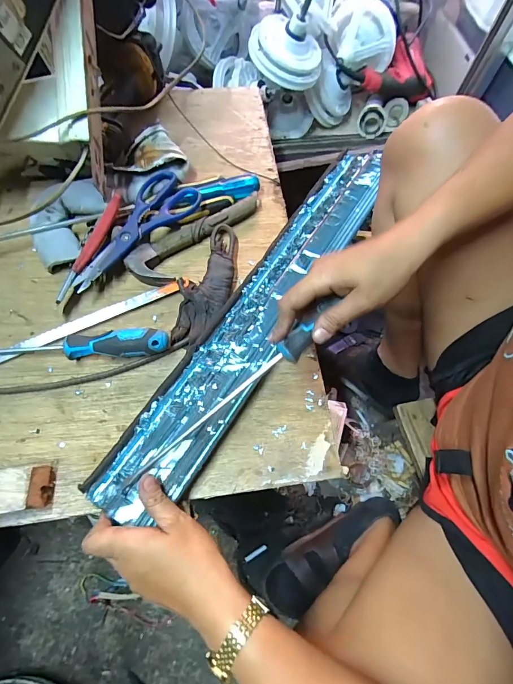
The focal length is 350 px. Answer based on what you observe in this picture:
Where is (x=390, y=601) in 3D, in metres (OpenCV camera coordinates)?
(0.128, 0.248, 0.334)

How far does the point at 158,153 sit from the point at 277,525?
625mm

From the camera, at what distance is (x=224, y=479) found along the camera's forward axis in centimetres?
36.2

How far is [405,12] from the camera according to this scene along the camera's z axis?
0.822 meters

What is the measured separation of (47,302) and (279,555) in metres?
0.530

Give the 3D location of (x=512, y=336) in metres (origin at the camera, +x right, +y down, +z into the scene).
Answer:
(0.203, -0.004, 0.277)

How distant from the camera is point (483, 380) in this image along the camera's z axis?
1.131 ft

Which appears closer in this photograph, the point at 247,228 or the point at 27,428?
the point at 27,428

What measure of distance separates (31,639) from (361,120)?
1.146 m

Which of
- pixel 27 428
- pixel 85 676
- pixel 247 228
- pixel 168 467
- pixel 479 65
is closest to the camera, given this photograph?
pixel 168 467

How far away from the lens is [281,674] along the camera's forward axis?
0.239 meters

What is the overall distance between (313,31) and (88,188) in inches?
21.82

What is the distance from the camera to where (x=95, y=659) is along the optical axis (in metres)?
0.561

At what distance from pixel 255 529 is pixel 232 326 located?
1.341 feet

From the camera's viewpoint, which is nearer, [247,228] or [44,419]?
[44,419]

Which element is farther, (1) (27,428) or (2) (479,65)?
(2) (479,65)

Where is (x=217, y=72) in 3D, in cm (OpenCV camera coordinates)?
(-7.9, -54.2, 70.3)

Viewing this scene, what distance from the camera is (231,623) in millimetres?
260

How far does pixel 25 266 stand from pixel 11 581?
1.753ft

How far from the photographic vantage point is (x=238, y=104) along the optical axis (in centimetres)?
59.1

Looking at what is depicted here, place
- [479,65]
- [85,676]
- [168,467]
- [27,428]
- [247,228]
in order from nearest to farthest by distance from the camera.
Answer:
[168,467] → [27,428] → [247,228] → [85,676] → [479,65]

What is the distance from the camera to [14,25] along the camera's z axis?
0.341 m

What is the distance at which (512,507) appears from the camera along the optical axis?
9.11 inches
